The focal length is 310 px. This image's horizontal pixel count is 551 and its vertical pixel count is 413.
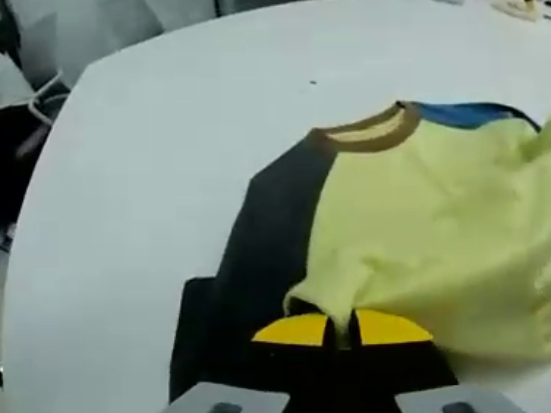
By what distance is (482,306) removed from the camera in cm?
11.2

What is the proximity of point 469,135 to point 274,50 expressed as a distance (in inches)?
15.88

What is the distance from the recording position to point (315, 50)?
515 millimetres

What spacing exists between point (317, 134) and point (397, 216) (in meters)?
0.135

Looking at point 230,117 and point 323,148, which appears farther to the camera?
point 230,117

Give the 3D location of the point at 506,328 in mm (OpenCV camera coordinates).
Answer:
(111, 67, 117)

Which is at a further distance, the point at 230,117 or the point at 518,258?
the point at 230,117

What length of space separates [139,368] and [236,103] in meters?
0.345

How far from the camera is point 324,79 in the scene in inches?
16.92

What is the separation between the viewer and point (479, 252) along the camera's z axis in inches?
4.59

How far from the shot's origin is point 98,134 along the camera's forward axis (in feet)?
1.421

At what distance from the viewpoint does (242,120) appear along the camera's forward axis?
1.257ft

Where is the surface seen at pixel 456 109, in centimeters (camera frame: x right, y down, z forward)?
(22.6, -12.2, 33.1)

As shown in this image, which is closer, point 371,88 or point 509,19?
point 371,88

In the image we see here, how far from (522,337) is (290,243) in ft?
0.572

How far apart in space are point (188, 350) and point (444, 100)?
411 mm

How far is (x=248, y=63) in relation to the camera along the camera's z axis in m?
0.512

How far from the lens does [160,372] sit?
7.61 inches

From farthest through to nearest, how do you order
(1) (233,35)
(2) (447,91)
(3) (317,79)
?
(1) (233,35) > (3) (317,79) > (2) (447,91)

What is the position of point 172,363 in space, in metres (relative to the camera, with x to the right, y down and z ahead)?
(-0.078, 0.111, 0.194)

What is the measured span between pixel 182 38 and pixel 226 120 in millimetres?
502

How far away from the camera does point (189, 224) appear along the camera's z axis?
0.921ft

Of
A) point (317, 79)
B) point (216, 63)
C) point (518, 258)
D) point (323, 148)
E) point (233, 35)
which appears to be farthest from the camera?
point (233, 35)
